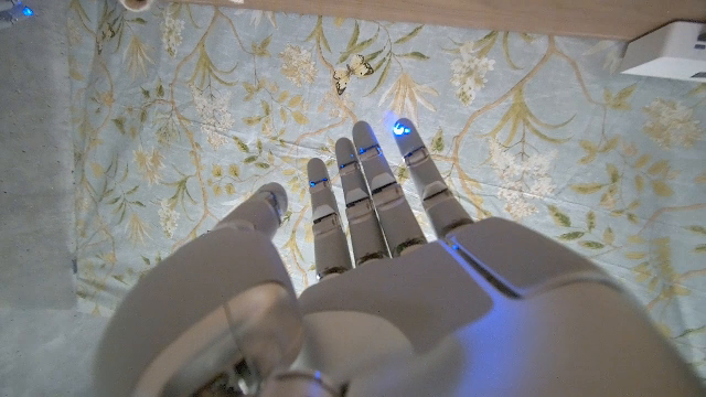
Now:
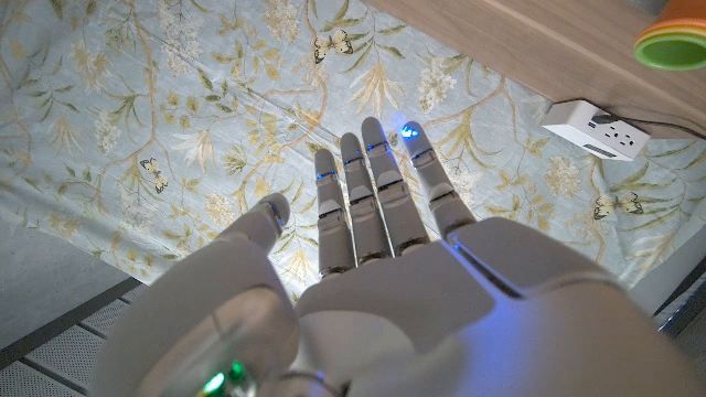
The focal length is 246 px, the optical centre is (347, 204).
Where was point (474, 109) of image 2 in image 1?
[525, 83]
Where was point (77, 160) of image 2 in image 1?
[150, 249]
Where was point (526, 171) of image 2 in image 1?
[616, 131]
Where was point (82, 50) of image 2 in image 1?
[141, 153]
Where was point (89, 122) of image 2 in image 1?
[154, 213]
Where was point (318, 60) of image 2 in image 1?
[340, 91]
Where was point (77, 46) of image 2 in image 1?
[137, 151]
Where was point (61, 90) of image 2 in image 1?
[130, 192]
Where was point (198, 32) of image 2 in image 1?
[228, 105]
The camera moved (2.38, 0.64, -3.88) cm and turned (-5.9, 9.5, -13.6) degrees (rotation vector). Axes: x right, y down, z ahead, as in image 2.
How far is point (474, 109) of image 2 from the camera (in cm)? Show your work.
Same point in image 1: (525, 83)
Lens distortion: small, but non-square pixels can throw off triangulation
Depth ≈ 51.6 cm
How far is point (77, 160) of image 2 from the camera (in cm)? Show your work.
Same point in image 1: (150, 249)
Lens distortion: small
With the camera's turn undone = (150, 249) rotated by (5.9, -9.5, 13.6) degrees = (70, 168)
Shift in y = 168 - 160 = 8 px, too small to triangulate
Depth ≈ 64.7 cm
